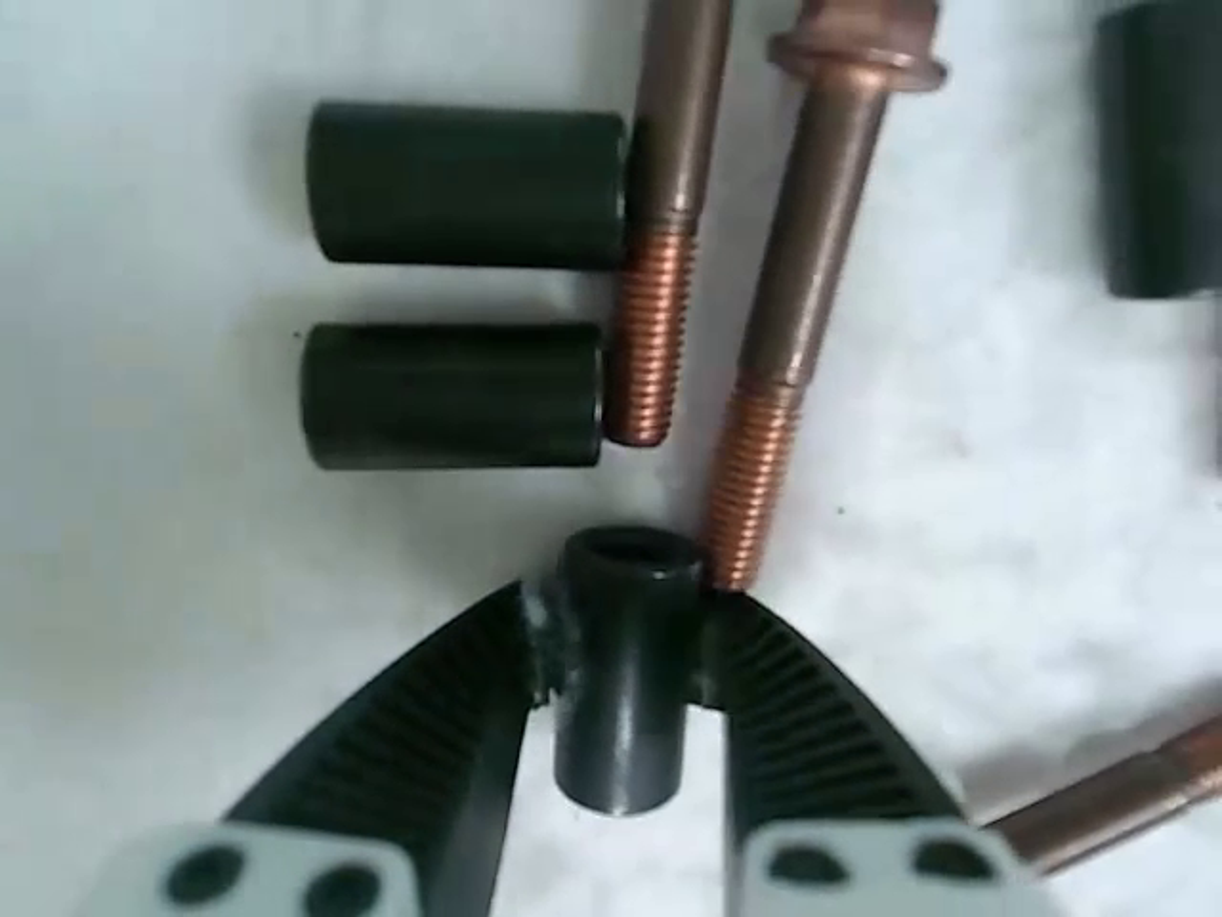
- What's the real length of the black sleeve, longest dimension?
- 0.04 metres
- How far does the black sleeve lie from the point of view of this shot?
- 0.10 metres
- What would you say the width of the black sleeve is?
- 0.02 metres
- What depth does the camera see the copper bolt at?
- 0.10 metres
